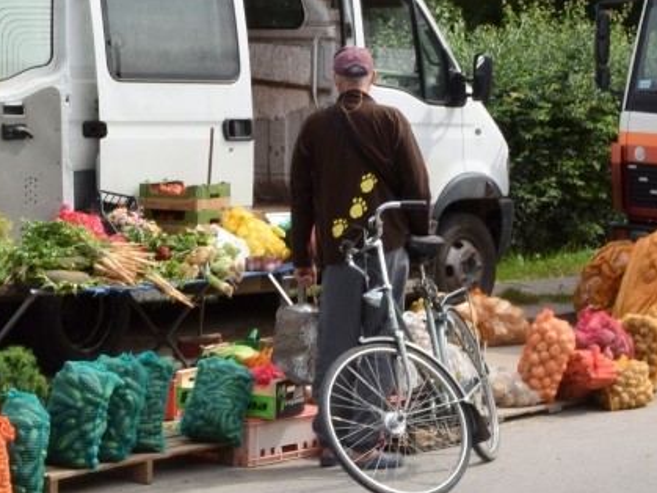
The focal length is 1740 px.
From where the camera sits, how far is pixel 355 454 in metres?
7.99

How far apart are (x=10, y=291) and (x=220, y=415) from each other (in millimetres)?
1619

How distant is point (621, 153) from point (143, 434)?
20.0 feet

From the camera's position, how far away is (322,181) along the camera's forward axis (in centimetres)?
840

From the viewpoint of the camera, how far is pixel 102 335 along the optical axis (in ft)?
34.2

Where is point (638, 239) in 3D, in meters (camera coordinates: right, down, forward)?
(2.30, -0.05, 12.93)

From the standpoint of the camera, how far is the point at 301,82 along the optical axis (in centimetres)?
1261

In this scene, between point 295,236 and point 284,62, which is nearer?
point 295,236

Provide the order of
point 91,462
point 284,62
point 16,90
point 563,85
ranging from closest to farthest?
point 91,462, point 16,90, point 284,62, point 563,85

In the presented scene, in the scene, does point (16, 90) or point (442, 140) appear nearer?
point (16, 90)

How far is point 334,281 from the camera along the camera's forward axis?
8.29 metres

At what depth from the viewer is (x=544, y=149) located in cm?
1734

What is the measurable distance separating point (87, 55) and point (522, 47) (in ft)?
27.6

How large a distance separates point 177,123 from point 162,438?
3.06m

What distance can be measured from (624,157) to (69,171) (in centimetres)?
493

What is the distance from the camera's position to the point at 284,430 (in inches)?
341

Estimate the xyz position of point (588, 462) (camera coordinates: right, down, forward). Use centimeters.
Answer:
(129, 107, 867)

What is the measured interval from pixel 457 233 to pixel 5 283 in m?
4.56

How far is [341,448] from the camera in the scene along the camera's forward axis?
25.5 feet

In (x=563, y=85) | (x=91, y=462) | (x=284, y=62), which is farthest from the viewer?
(x=563, y=85)

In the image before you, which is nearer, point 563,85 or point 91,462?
point 91,462

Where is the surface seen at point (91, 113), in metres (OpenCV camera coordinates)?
(-1.41, -0.79, 10.30)

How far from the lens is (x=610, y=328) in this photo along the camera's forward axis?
1042 centimetres
